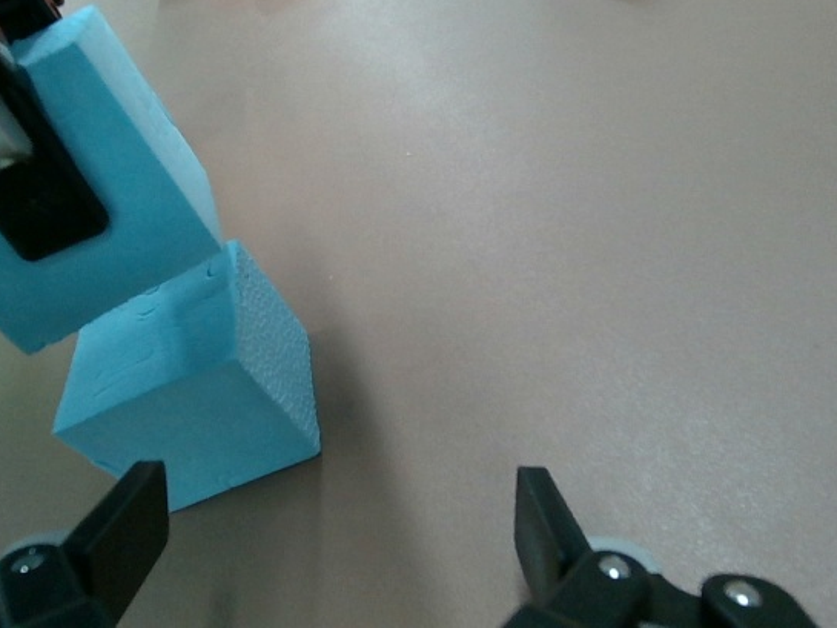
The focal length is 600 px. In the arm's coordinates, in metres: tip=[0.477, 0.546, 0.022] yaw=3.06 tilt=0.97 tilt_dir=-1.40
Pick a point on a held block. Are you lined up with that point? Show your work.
Held block: pixel (134, 204)
Going straight down, the gripper lands at: (385, 520)
Error right in the picture ≈ -0.024 m
Error up in the picture ≈ 0.038 m
Picture right, in the arm's axes = (cos(yaw), sin(yaw)) = (cos(3.06), sin(3.06)) = (-0.997, 0.082)
Picture up, in the arm's axes = (-sin(yaw), cos(yaw)) = (-0.082, -0.997)
Move = error right × picture right + error up × picture up = -0.024 × (-0.997, 0.082) + 0.038 × (-0.082, -0.997) = (0.021, -0.040) m
Goal = tip + move = (0.477, 0.546) + (0.021, -0.040) = (0.498, 0.506) m
Length of the move = √(0.021² + (-0.040)²) = 0.045 m
Lined up (within 0.02 m)? 0.045 ≥ 0.02, so no
